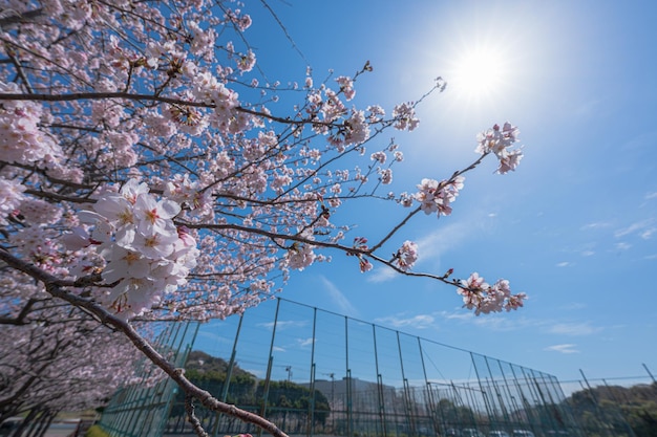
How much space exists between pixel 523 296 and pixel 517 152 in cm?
101

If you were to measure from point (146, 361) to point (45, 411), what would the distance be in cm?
896

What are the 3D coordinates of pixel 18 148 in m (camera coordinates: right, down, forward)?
(-1.52, -0.34, 1.33)

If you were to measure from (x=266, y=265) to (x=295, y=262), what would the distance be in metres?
2.80

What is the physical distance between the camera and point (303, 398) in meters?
6.81

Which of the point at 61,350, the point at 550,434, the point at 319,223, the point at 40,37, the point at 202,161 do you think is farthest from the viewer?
the point at 550,434

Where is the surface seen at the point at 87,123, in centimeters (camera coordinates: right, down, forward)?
(-373, -148, 422)

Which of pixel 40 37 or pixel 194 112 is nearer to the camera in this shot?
pixel 194 112

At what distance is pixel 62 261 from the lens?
204 centimetres

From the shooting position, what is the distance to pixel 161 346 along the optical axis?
31.3 ft

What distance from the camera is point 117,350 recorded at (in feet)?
29.9

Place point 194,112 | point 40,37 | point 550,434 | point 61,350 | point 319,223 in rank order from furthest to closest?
point 550,434
point 61,350
point 40,37
point 319,223
point 194,112

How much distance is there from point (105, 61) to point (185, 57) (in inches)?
91.0

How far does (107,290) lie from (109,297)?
86 cm

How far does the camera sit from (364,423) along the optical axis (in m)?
8.16

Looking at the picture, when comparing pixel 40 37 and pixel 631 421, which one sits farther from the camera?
pixel 631 421

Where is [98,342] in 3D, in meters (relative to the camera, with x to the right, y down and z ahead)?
(-5.80, 3.12, 6.85)

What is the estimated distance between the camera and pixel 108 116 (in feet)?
9.29

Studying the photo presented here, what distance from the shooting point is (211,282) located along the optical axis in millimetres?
5684

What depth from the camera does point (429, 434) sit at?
28.5 feet

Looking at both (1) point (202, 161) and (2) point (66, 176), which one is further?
(1) point (202, 161)

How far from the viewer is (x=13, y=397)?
18.1 ft

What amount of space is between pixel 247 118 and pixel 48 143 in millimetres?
1193
